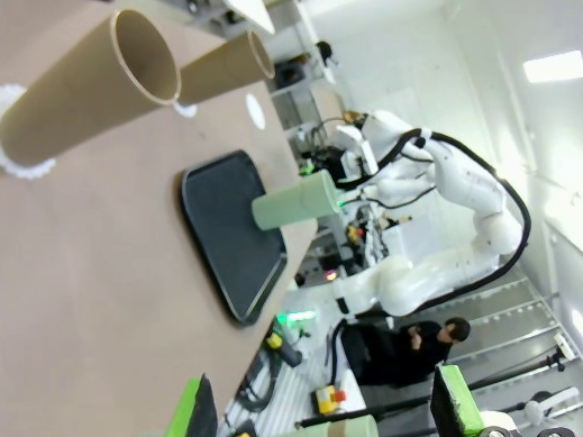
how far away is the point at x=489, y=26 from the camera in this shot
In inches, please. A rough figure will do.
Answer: 131 inches.
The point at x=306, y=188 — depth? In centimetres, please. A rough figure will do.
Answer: 77 centimetres from the camera.
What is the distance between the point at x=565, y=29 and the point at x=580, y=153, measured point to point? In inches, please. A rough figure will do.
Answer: ~38 inches
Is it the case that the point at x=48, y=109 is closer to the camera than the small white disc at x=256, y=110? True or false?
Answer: True.
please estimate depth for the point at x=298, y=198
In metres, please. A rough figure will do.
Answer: It's about 0.77 metres away.
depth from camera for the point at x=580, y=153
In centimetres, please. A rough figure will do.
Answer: Depth: 263 centimetres.
